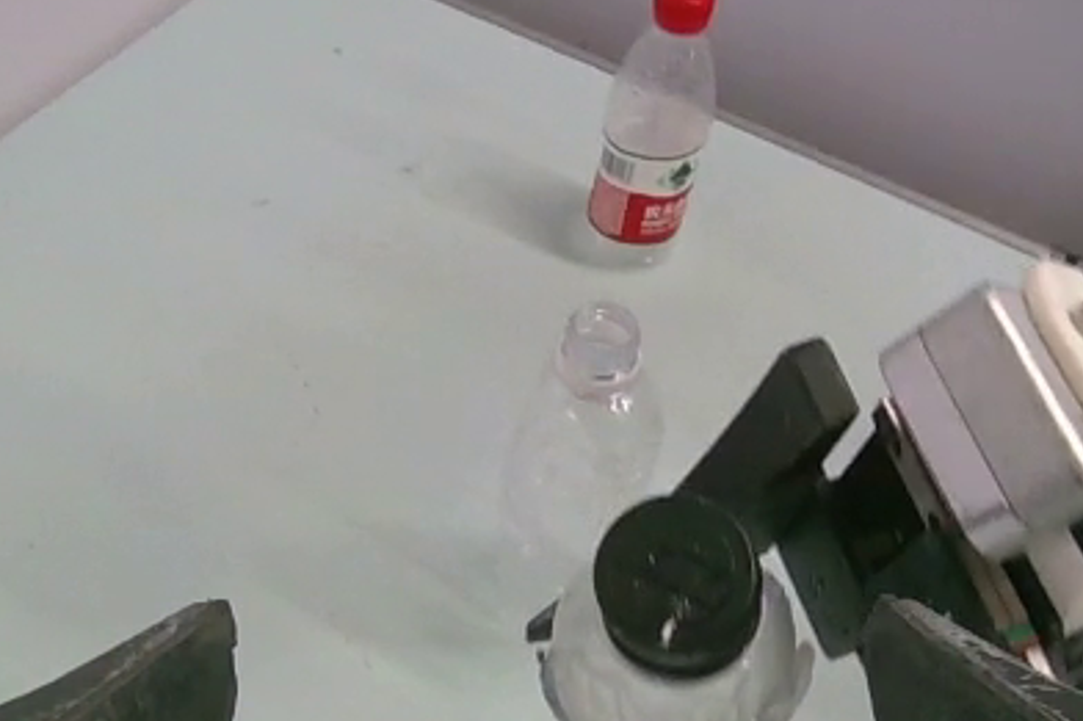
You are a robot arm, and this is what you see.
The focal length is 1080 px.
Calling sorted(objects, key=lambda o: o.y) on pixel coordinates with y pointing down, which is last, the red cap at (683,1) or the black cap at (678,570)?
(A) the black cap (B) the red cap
A
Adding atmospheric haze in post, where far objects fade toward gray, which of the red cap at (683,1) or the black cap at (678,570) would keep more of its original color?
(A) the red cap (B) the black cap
B
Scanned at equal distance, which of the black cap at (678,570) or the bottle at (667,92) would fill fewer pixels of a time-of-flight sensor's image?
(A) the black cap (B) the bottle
A
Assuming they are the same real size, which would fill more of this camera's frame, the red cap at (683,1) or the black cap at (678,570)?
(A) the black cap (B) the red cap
A
